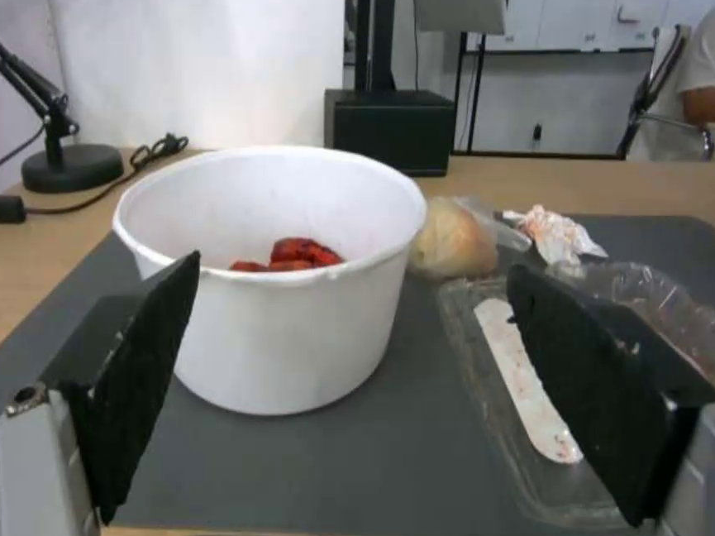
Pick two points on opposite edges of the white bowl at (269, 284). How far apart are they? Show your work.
Physical size ~ 21.3 cm
Edge pixels: (269, 147), (269, 413)
Apparent size = 413 - 147 = 266 px
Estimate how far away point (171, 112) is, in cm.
77.9
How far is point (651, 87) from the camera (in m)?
1.94
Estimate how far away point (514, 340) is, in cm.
33.2
